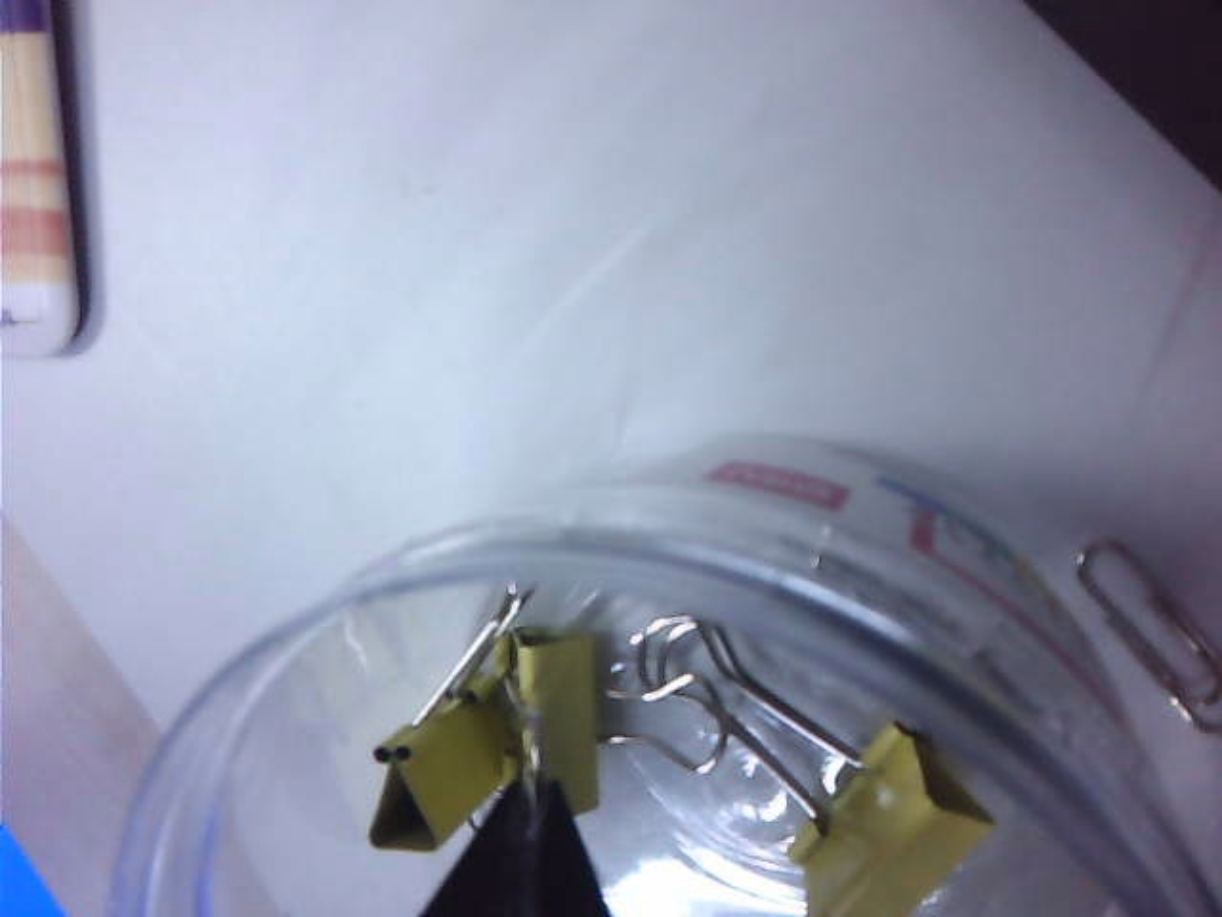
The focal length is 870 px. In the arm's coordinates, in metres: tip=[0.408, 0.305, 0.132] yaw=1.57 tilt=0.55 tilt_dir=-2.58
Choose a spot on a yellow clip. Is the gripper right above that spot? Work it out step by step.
Yellow clip: pixel (447, 763)
Going straight down, the gripper lands at: (644, 681)
Offset right in the picture ≈ -0.024 m
Offset up in the picture ≈ -0.009 m
Picture right, in the arm's axes = (cos(yaw), sin(yaw)) = (cos(1.57), sin(1.57)) = (0.001, 1.000)
Picture up, in the arm's axes = (-sin(yaw), cos(yaw)) = (-1.000, 0.001)
Move = offset right × picture right + offset up × picture up = -0.024 × (0.001, 1.000) + (-0.009) × (-1.000, 0.001) = (0.009, -0.024) m
Goal = tip + move = (0.408, 0.305) + (0.009, -0.024) = (0.417, 0.281) m
Distance to move = √(0.009² + (-0.024)²) = 0.026 m
Lined up (within 0.02 m)? 0.026 ≥ 0.02, so no
